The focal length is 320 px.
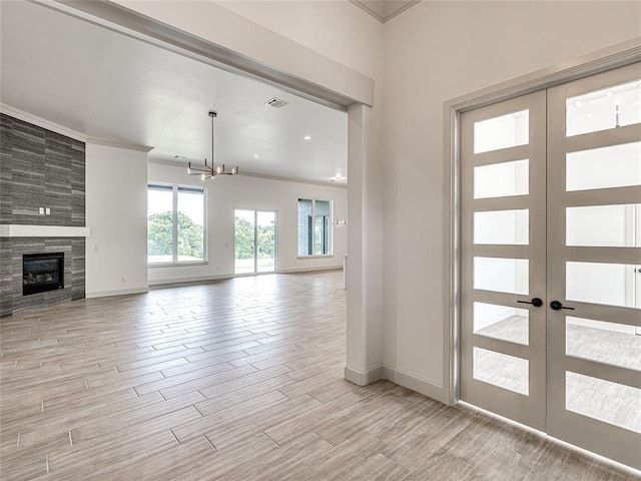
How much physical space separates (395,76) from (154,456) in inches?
147

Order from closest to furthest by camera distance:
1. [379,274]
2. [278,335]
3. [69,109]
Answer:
[379,274]
[278,335]
[69,109]

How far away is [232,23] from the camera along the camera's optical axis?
2229 mm

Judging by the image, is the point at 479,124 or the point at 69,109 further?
the point at 69,109

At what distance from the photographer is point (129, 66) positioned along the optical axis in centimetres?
404

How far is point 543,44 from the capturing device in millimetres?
2229

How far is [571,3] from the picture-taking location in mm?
2086

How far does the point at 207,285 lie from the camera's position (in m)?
9.55

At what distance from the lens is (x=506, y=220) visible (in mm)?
2555

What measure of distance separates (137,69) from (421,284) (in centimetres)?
434

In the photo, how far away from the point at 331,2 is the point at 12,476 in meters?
4.20

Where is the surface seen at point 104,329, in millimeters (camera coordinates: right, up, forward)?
(-3390, -1392, 5016)

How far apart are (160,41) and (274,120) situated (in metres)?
4.04

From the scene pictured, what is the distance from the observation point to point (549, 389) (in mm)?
2258

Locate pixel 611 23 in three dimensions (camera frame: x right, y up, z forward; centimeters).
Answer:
(177, 132, 194)

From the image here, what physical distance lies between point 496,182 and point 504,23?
119 cm

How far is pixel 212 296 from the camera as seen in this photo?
7.85m

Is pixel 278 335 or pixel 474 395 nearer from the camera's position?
pixel 474 395

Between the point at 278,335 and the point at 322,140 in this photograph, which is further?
the point at 322,140

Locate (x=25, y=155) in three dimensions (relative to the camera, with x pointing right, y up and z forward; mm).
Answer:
(-5463, 1567, 5914)

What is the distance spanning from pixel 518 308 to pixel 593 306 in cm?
45

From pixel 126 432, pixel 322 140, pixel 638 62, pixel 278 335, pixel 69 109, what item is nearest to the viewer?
pixel 638 62

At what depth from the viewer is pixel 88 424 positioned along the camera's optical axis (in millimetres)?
2498
